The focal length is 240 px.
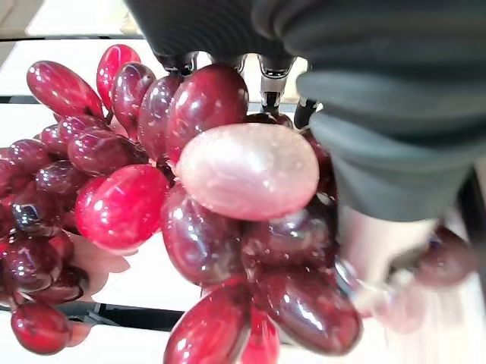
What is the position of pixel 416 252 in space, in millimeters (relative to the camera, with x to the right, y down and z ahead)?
(50, 17, 70)

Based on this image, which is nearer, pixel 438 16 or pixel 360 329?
pixel 438 16

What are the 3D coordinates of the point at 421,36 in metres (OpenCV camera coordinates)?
(0.027, -0.025, 0.037)

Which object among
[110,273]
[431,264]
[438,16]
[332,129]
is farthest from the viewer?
[110,273]

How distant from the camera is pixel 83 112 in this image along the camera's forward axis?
127mm

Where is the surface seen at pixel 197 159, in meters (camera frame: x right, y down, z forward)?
(-0.014, -0.010, 0.067)

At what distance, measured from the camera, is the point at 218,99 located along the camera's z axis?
0.248ft

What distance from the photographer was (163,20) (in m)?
0.06

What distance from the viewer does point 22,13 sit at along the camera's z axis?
245 mm

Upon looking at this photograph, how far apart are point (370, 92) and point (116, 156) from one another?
100 millimetres

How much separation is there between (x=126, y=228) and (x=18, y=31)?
11.85 inches

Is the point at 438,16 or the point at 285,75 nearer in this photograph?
the point at 438,16

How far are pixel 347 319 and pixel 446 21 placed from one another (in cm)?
7.7

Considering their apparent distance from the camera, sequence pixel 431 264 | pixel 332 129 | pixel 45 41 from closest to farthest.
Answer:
pixel 332 129 < pixel 431 264 < pixel 45 41

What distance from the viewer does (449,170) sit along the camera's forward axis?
52mm

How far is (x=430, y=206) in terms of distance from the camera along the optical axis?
58mm

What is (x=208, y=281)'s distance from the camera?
0.262 ft

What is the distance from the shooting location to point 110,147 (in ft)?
0.34

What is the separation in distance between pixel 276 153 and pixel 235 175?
13 mm

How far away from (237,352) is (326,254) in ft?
0.16

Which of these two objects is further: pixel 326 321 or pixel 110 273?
pixel 110 273

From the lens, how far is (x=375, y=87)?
45 millimetres

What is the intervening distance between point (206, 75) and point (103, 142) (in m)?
0.06
